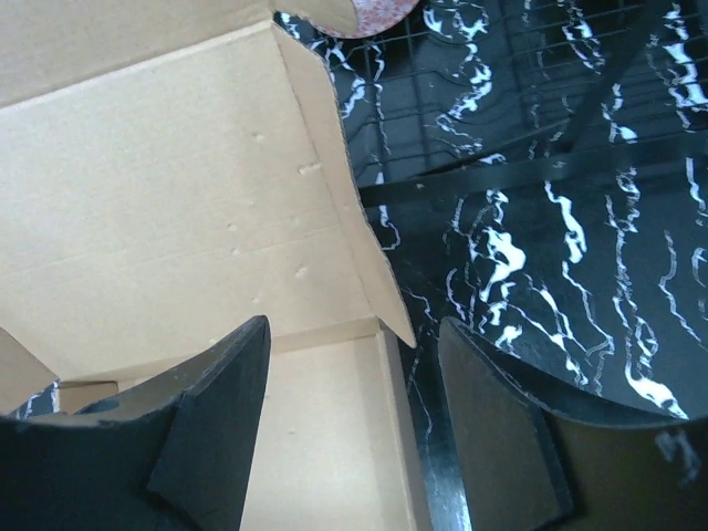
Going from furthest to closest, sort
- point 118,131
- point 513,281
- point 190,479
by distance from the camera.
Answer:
point 513,281 > point 118,131 > point 190,479

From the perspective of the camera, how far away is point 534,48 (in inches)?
14.18

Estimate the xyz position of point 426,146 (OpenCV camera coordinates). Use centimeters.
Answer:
(5.7, -10.4, 36.4)

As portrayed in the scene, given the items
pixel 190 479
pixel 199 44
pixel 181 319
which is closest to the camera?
pixel 190 479

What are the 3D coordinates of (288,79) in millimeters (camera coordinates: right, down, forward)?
(-32, -88, 198)

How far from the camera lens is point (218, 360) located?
0.103 meters

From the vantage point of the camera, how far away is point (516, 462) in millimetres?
78

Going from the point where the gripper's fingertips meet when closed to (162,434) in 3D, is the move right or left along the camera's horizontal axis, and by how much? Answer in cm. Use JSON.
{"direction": "left", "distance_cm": 2.9}

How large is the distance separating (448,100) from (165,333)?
0.291 metres

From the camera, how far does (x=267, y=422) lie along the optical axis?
1.156 feet

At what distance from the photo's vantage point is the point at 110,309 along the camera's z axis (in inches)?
11.12

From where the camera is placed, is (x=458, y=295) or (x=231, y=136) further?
(x=458, y=295)

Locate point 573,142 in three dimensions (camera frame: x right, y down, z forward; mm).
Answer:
(133, -79, 266)

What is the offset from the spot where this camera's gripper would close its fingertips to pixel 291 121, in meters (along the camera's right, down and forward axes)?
(-0.031, -0.092, 0.061)

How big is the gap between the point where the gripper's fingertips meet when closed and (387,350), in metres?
0.202

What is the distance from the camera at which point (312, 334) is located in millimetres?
314

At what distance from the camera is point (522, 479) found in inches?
2.93

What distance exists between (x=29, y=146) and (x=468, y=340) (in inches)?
9.16

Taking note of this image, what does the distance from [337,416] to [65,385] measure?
0.211m

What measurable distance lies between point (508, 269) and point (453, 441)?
13.8 cm

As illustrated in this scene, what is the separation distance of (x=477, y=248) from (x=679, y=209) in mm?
150

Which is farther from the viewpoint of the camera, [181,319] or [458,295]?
[458,295]

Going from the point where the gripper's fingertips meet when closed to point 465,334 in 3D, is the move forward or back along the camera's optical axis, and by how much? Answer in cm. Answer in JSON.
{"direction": "back", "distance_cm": 2.7}

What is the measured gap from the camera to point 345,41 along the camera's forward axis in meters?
0.395

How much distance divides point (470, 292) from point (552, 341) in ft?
0.228

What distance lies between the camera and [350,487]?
0.334m

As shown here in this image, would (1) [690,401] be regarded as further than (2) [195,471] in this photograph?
Yes
